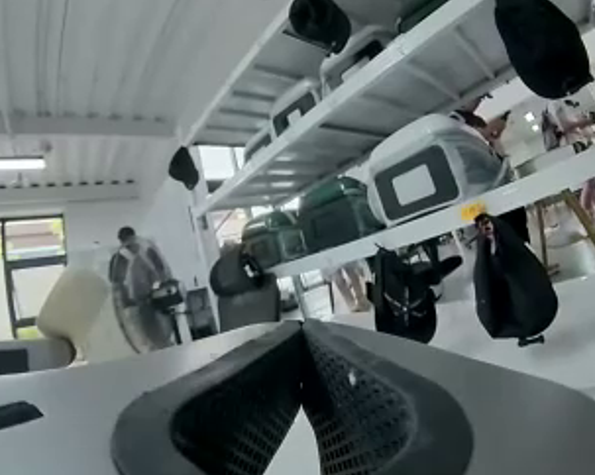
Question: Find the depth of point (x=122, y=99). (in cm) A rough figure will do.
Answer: 242cm

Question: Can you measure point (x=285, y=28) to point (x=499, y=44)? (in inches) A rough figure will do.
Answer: 29in

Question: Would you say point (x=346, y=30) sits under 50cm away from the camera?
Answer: Nope

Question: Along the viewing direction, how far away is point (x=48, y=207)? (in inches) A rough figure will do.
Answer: 148in

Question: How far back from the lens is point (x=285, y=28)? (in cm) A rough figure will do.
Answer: 93cm

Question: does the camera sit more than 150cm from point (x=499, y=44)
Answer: Nope

